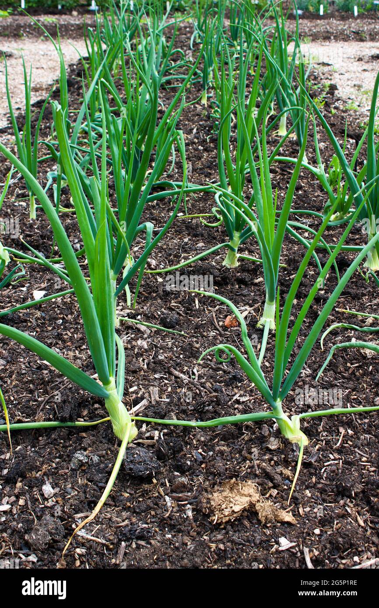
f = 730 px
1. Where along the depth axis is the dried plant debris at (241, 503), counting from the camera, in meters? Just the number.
1.09
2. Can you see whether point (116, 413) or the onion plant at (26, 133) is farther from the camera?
onion plant at (26, 133)
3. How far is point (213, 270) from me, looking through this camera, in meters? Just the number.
1.54
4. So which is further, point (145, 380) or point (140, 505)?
point (145, 380)
